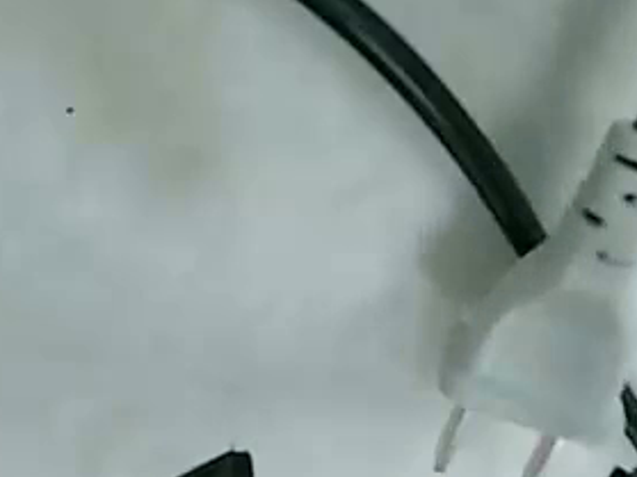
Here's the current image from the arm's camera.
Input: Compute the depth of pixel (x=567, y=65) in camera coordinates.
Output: 135 mm
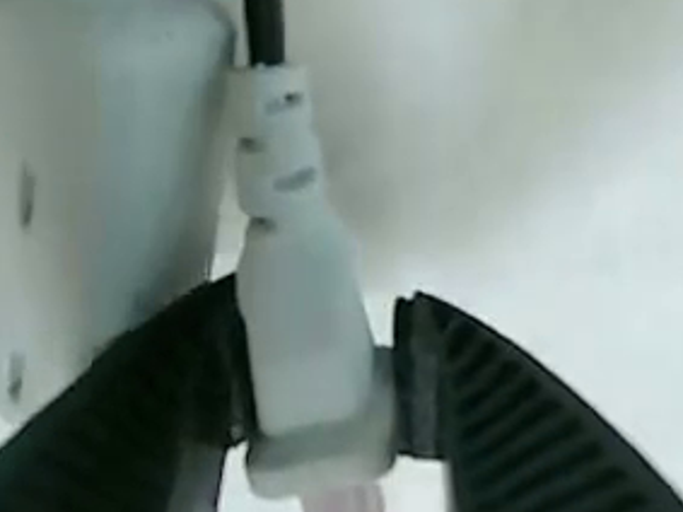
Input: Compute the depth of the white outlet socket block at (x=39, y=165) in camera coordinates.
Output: 112 mm
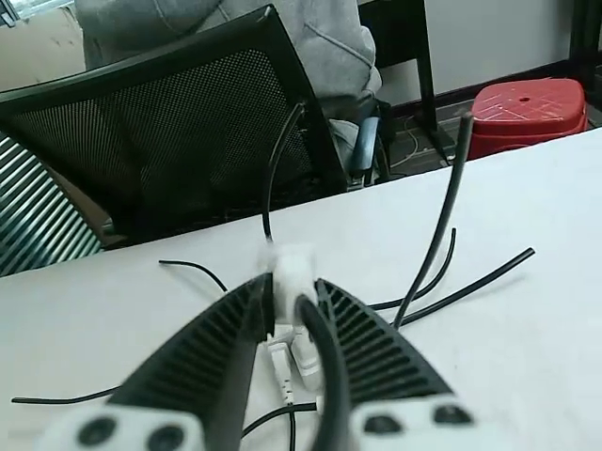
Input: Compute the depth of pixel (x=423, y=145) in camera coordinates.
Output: 1555 mm
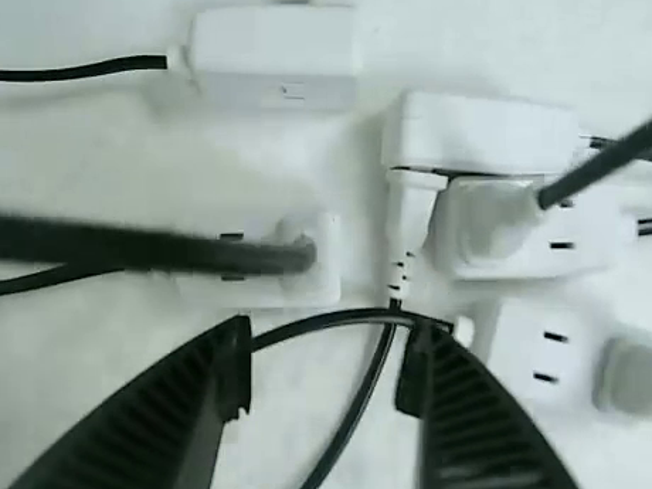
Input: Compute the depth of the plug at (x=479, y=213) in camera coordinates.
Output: 178 mm
